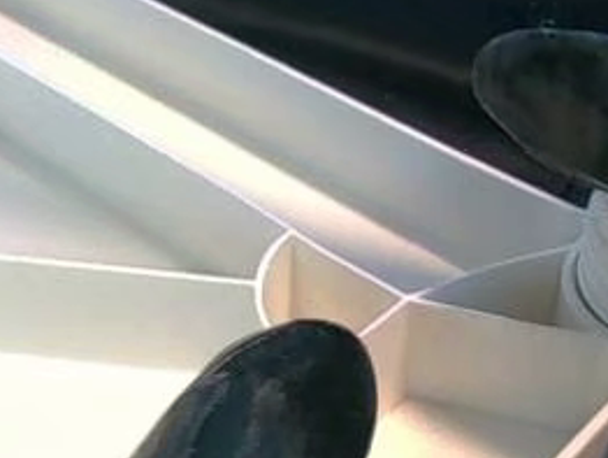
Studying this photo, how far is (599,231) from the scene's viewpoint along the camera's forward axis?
187 millimetres

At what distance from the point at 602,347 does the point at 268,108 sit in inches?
5.18

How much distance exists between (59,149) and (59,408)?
87mm

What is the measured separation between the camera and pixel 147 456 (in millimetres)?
73

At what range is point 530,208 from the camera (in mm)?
221

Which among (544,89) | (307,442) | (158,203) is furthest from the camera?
(158,203)

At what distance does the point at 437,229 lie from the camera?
24.4 centimetres

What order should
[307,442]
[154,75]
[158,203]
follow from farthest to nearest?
1. [154,75]
2. [158,203]
3. [307,442]

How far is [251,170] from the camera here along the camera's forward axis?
282mm

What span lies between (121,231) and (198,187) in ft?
0.115

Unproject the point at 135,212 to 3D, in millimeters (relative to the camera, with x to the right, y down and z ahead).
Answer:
(-42, -4, 256)

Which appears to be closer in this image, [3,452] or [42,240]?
[3,452]

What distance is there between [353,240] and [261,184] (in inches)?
1.46

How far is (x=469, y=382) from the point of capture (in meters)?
0.198

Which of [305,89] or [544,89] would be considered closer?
[544,89]

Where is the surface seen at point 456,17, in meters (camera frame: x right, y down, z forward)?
(0.055, -0.076, 0.338)

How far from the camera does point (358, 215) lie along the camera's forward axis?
0.262m

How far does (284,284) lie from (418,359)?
0.037 m

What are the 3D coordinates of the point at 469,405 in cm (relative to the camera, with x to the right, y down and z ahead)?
(3.6, 3.8, 19.9)

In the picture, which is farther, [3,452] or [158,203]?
[158,203]

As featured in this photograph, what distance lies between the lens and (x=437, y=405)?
0.201 meters

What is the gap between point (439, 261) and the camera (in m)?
0.244
